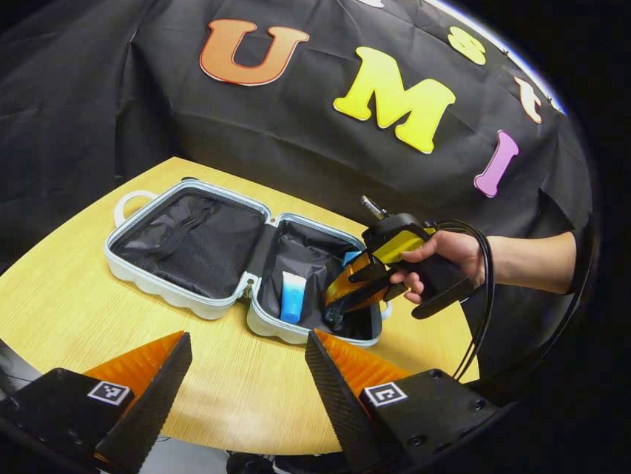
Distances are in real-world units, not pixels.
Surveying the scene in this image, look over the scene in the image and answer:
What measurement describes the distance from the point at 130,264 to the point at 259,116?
58.9 cm

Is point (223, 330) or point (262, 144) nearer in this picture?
point (223, 330)

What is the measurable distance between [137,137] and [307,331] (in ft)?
2.779

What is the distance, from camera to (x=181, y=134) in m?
0.616

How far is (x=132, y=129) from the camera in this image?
548mm

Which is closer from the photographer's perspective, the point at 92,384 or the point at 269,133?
the point at 92,384

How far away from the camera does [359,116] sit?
61.6 centimetres

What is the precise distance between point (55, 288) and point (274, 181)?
2.238 ft

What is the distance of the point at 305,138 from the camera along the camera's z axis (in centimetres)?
65.8

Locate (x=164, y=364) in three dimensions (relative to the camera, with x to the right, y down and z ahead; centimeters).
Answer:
(-6.9, 7.4, 8.3)

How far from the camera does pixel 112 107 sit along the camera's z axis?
427 mm

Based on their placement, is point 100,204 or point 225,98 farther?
point 225,98

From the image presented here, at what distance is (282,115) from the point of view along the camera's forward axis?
0.611 meters

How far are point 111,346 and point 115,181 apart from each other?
77.3cm

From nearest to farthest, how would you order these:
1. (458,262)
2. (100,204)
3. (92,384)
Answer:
(92,384) < (458,262) < (100,204)

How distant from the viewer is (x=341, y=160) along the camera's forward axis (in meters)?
0.701

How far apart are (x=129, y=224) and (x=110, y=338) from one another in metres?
0.208

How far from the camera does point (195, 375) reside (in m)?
0.230

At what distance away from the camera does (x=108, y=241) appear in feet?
0.780

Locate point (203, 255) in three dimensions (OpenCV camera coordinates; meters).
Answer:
(-0.178, 0.035, 0.346)

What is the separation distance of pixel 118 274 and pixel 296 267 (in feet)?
1.087

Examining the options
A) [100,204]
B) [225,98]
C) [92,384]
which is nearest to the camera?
[92,384]

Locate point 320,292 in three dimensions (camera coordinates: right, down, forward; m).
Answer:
(0.013, 0.122, 0.450)
